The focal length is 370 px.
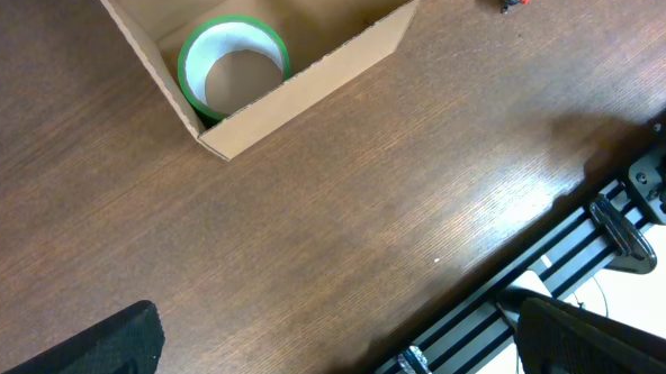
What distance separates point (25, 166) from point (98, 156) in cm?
6.2

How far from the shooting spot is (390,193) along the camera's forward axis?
35.0 cm

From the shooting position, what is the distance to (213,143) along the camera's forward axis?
269 mm

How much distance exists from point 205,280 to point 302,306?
0.299 feet

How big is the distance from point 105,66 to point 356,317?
1.076 feet

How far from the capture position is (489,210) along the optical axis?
355 millimetres

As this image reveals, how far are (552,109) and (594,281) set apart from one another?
0.18 m

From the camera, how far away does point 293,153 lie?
0.35 metres

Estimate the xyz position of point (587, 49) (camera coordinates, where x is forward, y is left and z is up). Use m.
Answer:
(0.372, -0.267, 0.144)

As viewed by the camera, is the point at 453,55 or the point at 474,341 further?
the point at 453,55

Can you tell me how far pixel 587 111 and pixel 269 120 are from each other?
32.4 centimetres

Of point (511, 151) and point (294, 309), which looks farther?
point (511, 151)

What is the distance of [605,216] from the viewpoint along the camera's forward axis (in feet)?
1.08

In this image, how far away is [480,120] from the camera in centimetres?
36.0

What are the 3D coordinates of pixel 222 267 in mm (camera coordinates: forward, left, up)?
(336, 101, -74)

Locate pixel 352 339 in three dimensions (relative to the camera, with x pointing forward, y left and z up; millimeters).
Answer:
(339, -19, -143)

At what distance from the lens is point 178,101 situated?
0.25 metres

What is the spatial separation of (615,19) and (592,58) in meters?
0.05

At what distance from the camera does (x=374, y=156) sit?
351mm

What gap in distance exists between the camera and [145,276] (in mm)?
331

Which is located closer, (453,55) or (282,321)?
(282,321)
